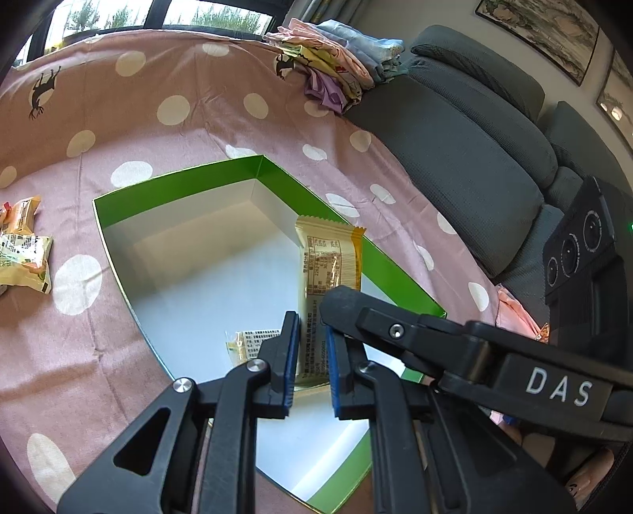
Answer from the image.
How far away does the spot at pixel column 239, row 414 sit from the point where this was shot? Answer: 5.4 cm.
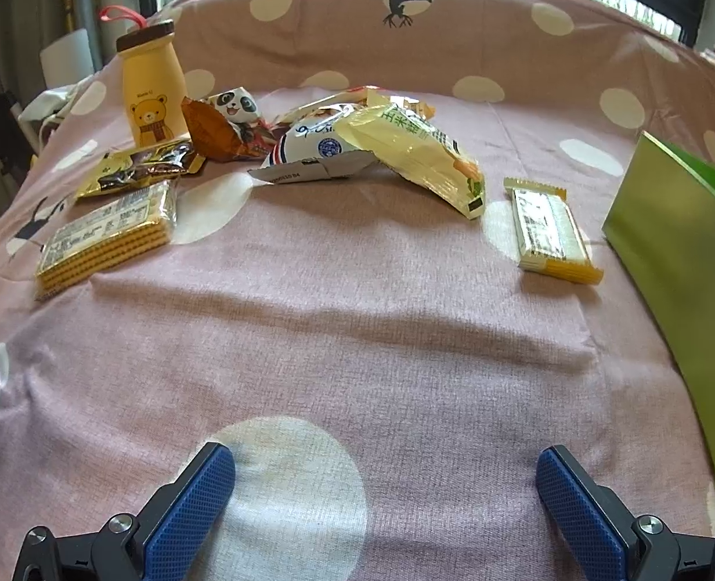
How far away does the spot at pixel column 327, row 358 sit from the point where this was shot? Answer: 12.7 cm.
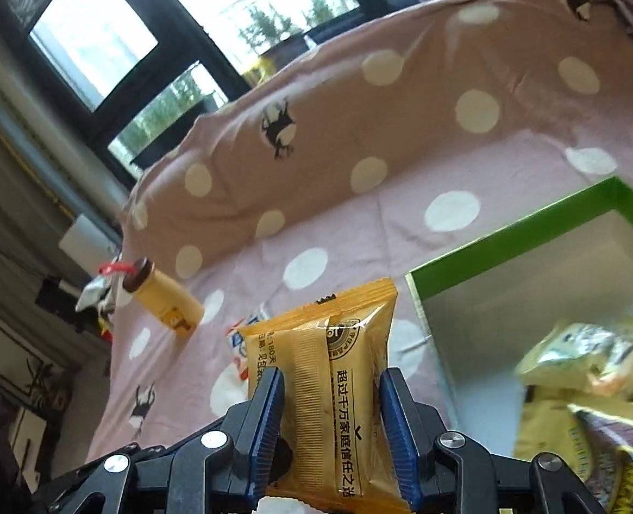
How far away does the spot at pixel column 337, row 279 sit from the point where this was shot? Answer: 40.1 cm.
